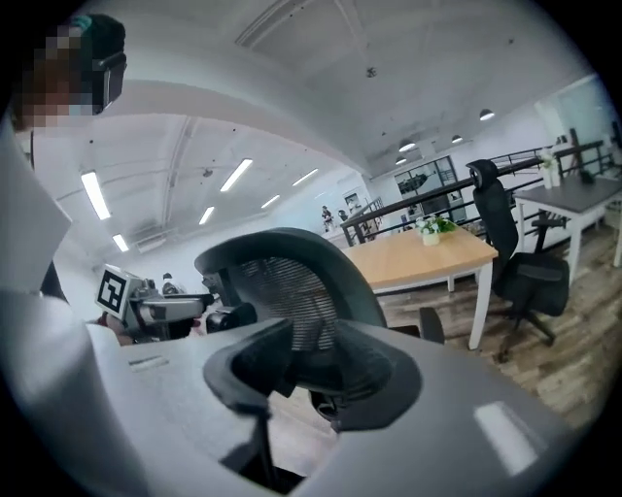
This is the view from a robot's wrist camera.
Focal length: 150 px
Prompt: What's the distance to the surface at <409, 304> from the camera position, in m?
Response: 1.364 m

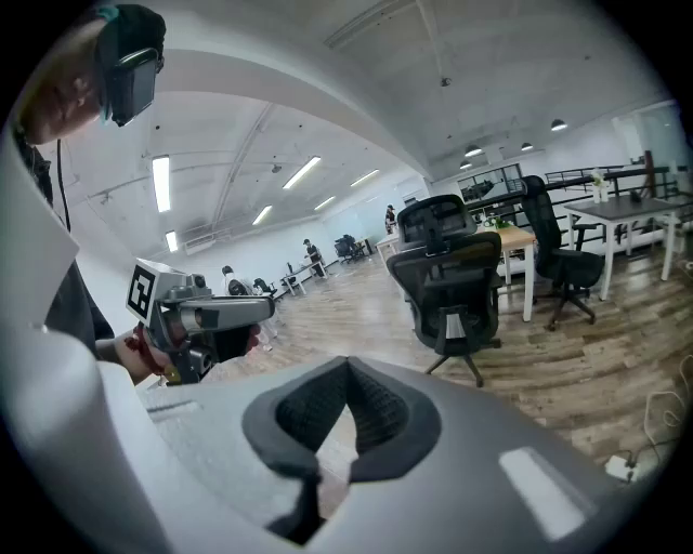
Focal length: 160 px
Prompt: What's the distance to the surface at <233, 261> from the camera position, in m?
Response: 5.119 m

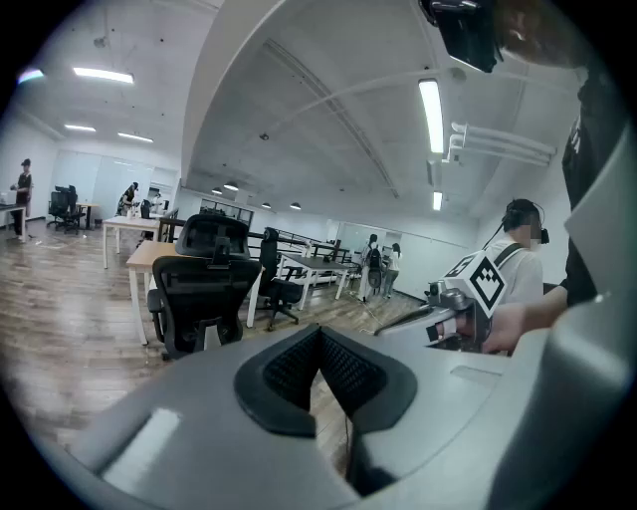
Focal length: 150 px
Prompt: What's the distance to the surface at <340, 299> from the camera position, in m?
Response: 3.273 m

